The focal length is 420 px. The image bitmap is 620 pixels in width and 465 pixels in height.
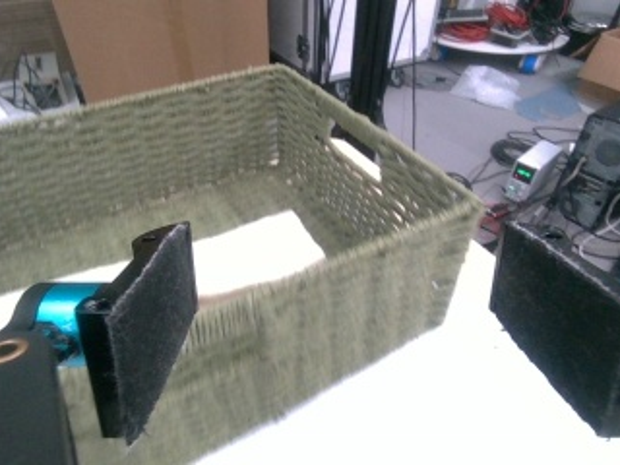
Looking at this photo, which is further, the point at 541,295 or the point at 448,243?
the point at 448,243

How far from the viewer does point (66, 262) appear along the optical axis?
0.367 meters

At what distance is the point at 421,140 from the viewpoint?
74.33 inches

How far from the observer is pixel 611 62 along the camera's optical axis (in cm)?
202.8

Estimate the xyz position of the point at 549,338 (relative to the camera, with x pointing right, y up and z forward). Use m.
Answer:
(0.048, -0.021, 0.085)

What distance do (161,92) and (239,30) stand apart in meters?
1.425

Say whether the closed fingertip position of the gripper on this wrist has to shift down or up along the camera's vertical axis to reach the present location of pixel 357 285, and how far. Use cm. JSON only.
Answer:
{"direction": "down", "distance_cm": 2.3}

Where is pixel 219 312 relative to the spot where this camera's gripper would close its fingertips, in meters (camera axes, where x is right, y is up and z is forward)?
(-0.047, -0.030, 0.079)

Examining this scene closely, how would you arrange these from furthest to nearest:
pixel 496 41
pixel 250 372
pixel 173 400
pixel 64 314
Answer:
pixel 496 41 > pixel 250 372 > pixel 173 400 > pixel 64 314

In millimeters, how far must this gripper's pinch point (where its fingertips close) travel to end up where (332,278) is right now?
108

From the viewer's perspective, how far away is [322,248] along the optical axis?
384 millimetres

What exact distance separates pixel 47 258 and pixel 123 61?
1.367 meters

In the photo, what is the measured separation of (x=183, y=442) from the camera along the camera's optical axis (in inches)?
9.29

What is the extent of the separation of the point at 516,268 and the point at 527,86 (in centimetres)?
263.1

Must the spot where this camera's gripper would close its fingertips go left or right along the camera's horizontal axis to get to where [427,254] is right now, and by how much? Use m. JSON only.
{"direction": "right", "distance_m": 0.065}

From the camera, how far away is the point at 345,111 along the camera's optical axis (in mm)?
342

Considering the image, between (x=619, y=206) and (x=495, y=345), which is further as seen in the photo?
(x=619, y=206)

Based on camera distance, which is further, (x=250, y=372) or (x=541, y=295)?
(x=250, y=372)

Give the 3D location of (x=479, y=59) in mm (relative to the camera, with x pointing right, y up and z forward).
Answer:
(1021, 1045, 2549)

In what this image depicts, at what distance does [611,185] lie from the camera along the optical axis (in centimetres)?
129.9

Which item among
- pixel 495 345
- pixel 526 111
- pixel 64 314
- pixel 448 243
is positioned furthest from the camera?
pixel 526 111

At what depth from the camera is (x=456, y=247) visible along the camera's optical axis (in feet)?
0.886

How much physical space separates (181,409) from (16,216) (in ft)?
0.859

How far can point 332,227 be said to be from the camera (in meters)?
0.405

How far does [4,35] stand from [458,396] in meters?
2.573

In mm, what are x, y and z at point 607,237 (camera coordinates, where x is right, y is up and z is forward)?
(970, -16, 1389)

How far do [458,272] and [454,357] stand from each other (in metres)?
0.069
